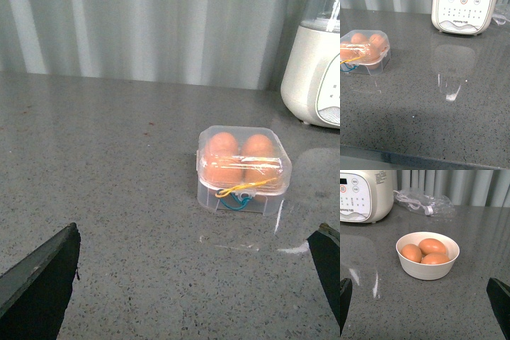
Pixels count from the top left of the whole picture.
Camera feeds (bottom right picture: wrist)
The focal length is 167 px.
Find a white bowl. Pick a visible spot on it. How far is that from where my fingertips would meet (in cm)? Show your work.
Where the fingertips would meet: at (416, 283), depth: about 10.0 cm
White bowl: at (428, 264), depth: about 26.7 cm
Forward = object depth - fingertip depth = 26.7 - 10.0 = 16.7 cm
Right of the fingertips: about 3.3 cm
Down from the fingertips: about 0.8 cm
Distance = sqrt(forward^2 + right^2 + down^2) = sqrt(16.7^2 + 3.3^2 + 0.8^2) = 17.0 cm
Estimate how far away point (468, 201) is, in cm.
71.4
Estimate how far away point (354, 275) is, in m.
0.313
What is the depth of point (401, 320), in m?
0.232
